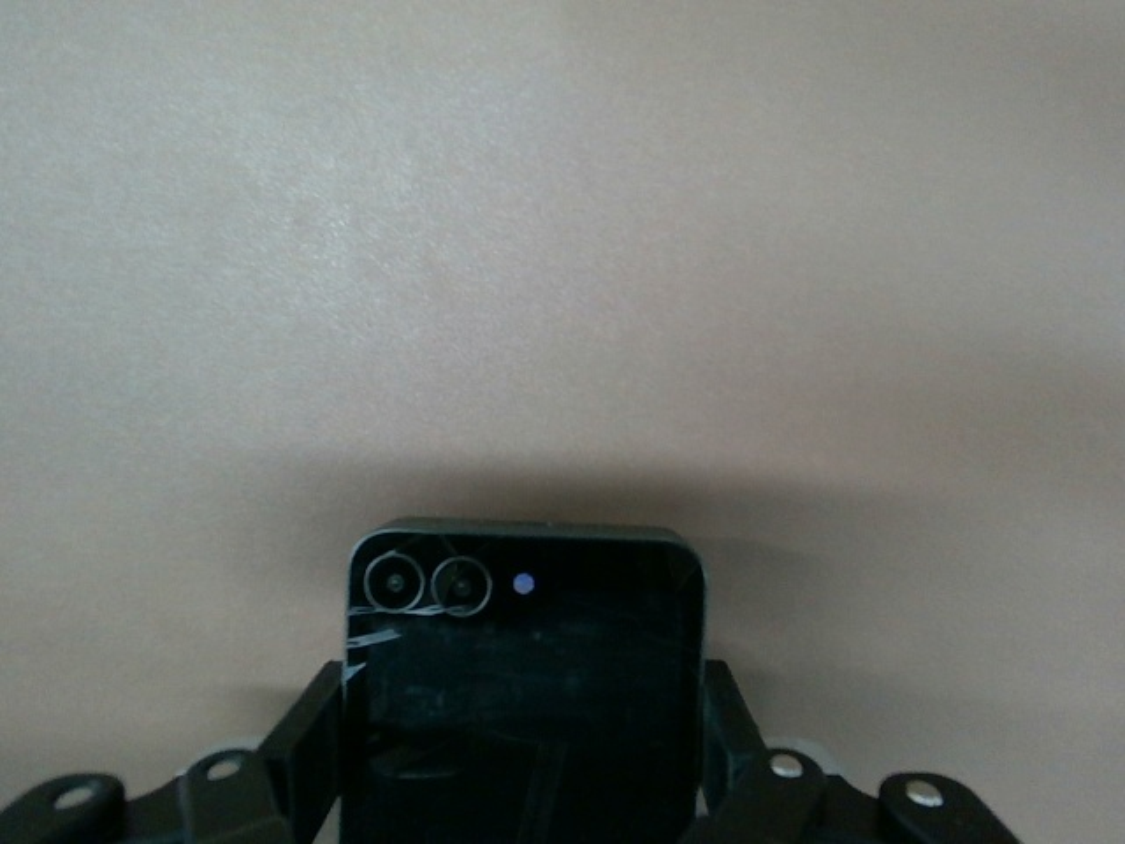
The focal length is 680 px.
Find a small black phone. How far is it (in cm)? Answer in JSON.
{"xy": [524, 660], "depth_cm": 13.1}
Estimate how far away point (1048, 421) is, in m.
0.175
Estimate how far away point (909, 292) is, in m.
0.169
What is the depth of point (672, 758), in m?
0.131
